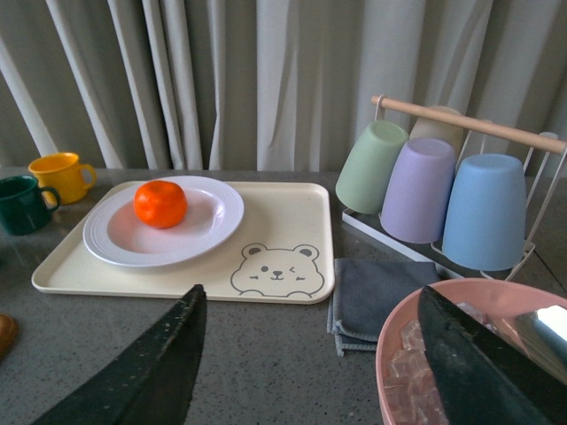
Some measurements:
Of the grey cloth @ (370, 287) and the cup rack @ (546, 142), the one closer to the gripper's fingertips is the grey cloth.
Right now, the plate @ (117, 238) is 45 cm from the gripper tips.
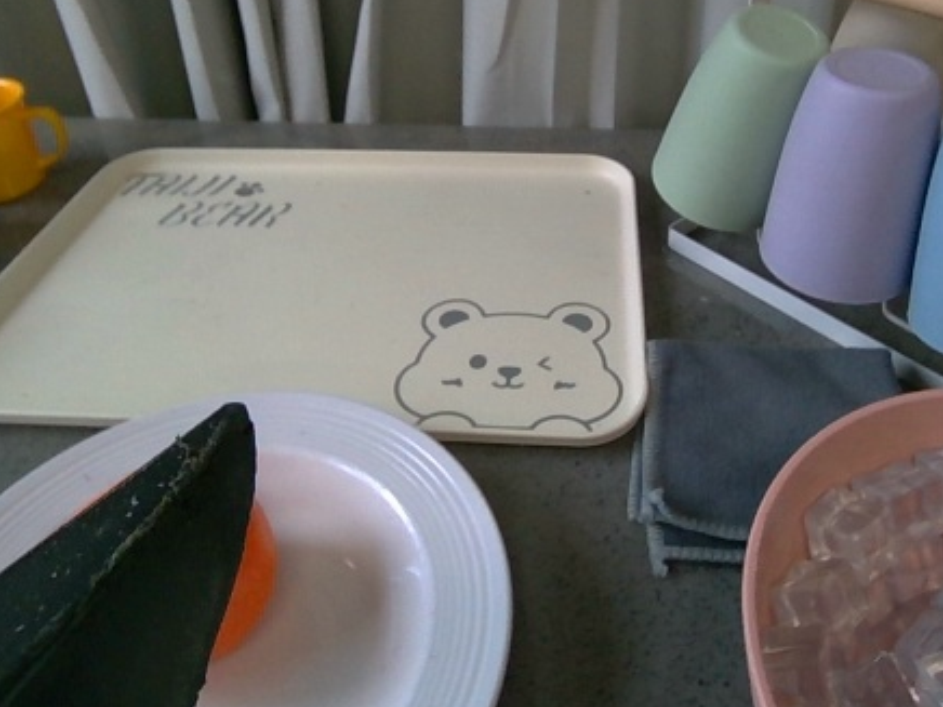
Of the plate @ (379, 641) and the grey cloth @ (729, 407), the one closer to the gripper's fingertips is the plate.
